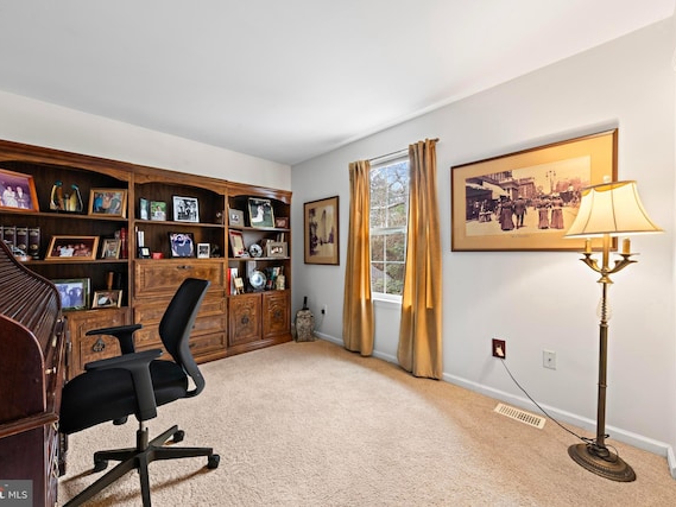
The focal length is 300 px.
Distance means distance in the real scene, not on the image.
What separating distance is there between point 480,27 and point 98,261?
317cm

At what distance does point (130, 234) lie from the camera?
8.53 ft

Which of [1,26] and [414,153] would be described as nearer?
[1,26]

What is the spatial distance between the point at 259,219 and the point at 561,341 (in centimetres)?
312

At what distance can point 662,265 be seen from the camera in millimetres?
1649

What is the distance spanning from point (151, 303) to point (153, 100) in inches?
68.8

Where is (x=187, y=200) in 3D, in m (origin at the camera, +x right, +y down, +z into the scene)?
(-1.63, -0.58, 3.15)

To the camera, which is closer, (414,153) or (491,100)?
(491,100)

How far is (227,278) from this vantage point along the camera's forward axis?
3.23 metres

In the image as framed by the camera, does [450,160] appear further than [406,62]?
Yes

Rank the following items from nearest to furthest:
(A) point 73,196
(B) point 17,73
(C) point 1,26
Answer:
(C) point 1,26 < (B) point 17,73 < (A) point 73,196

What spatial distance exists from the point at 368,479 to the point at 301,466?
0.35m

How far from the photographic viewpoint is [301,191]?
12.9 ft

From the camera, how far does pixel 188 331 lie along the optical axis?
4.81ft

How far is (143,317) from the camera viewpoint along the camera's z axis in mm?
2642

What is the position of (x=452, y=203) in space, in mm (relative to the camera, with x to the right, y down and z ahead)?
(936, -410, 2468)

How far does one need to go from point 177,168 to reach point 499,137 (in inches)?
119

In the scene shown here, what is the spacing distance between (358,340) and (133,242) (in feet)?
7.73

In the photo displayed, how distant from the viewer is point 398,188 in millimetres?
3016

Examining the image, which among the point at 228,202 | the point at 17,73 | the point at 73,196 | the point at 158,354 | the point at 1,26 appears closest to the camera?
the point at 158,354

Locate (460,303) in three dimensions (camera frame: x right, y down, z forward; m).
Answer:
(1.00, 0.41, 2.46)

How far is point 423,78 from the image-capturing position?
213cm

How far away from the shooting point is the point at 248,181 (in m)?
3.70
